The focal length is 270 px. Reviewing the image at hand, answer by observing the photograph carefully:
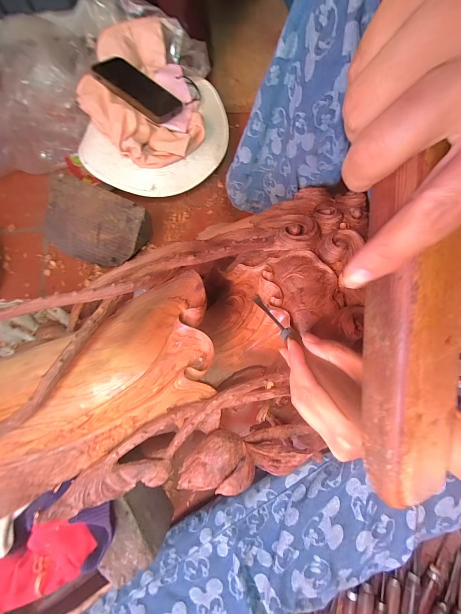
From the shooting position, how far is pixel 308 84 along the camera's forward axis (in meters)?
0.273

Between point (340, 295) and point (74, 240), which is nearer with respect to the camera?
point (340, 295)

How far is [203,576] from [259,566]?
3.07 inches

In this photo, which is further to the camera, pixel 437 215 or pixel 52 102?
pixel 52 102

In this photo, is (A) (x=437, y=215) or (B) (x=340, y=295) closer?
(A) (x=437, y=215)

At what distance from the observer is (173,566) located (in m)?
0.358

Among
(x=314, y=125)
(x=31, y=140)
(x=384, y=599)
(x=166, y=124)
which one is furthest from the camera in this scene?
(x=31, y=140)

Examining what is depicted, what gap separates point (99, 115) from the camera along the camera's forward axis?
484 mm

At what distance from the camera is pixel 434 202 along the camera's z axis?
0.315 feet

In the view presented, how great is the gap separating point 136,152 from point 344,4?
0.364m

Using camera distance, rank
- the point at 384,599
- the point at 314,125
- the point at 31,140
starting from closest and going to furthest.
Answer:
1. the point at 314,125
2. the point at 384,599
3. the point at 31,140

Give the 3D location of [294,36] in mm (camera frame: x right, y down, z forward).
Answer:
(63, -267, 268)

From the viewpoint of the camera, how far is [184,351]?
275 millimetres

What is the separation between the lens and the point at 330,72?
0.827 feet

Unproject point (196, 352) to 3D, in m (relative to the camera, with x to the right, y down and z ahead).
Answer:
(-0.035, 0.047, 0.278)

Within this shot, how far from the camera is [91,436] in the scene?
24.5 centimetres

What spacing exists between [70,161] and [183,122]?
252mm

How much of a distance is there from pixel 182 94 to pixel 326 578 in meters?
0.772

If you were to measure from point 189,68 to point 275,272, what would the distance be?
1.767ft

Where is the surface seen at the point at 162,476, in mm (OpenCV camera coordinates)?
(-62, 155, 249)

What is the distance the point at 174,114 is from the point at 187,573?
0.725 meters

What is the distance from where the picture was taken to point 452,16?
79 mm

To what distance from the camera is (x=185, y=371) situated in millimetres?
269
